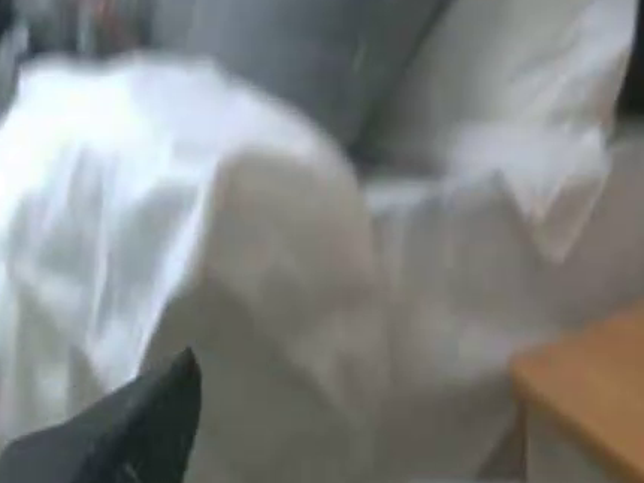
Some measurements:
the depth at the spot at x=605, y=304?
It's roughly 695 millimetres from the lens.
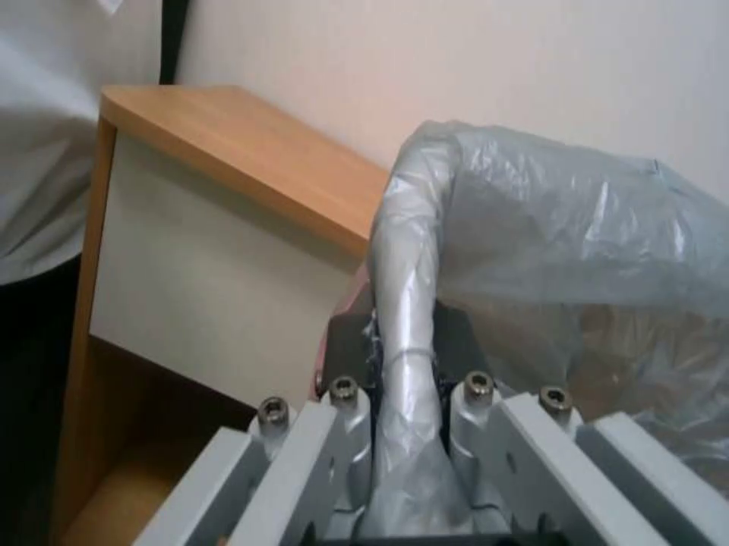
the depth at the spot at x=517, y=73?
It's roughly 581 millimetres from the lens.
